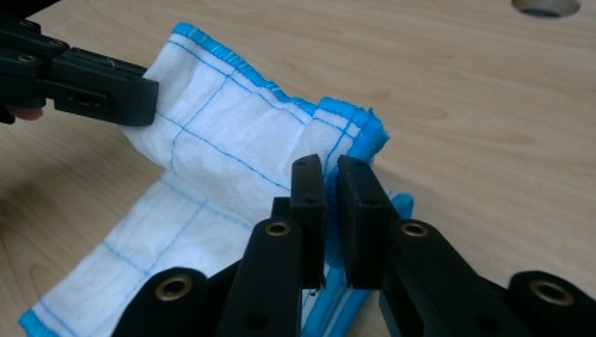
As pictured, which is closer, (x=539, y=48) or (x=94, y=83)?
(x=94, y=83)

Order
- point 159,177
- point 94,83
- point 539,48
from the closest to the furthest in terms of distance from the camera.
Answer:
point 94,83
point 159,177
point 539,48

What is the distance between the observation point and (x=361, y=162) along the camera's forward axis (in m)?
0.09

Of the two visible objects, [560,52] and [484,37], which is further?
[484,37]

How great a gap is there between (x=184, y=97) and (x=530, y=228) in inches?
7.02

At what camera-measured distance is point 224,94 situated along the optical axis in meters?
0.13

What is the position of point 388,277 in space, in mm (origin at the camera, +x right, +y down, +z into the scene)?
(22, 26, 73)

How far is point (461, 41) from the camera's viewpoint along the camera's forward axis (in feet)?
0.82

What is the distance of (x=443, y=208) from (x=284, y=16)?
250 mm

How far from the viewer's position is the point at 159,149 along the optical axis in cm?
13.5

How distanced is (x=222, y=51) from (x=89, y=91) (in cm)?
6.0

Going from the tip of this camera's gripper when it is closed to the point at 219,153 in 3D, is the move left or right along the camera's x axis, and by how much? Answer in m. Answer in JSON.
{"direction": "left", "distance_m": 0.038}

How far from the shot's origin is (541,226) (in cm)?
15.2

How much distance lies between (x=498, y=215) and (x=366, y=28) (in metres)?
0.20

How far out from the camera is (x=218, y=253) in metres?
0.16

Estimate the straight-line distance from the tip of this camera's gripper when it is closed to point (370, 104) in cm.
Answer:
12.7

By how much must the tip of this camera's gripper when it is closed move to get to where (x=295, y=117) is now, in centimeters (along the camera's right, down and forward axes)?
(-0.9, -2.5, 0.0)

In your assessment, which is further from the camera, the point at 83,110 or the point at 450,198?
the point at 450,198

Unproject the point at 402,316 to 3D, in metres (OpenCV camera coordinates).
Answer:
(0.023, 0.032, 0.066)

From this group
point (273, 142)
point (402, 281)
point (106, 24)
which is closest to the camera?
point (402, 281)

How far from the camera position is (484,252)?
0.15 metres

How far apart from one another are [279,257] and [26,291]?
0.622ft

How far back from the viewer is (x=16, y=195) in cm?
21.4

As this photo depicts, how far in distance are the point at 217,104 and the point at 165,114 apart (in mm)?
26

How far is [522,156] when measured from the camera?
0.580 feet

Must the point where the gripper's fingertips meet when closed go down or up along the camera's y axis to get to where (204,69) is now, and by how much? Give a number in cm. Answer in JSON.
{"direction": "up", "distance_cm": 5.1}

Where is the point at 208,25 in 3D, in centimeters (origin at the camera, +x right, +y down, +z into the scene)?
(-9.4, -15.1, 32.4)
